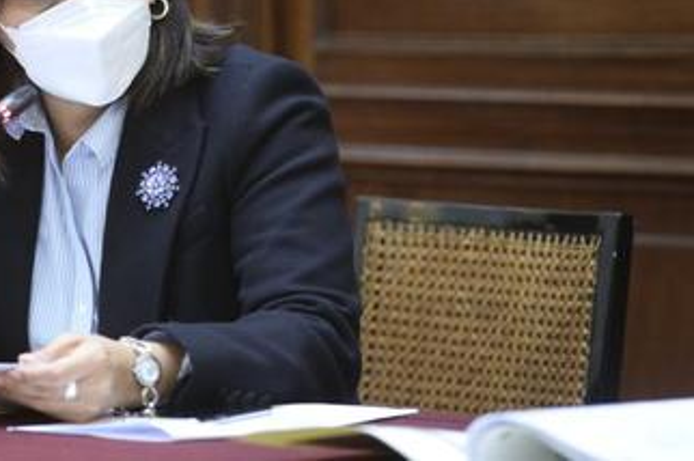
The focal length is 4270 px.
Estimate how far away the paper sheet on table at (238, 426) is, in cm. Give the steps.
Edges: (53, 433), (407, 408)
True size ≈ 33.2 cm
Size in pixels = √((407 − 53)² + (433 − 408)²) = 355 px
Distance from the camera = focal length × true size / size in pixels = 4270 × 33.2 / 355 = 399.3 cm
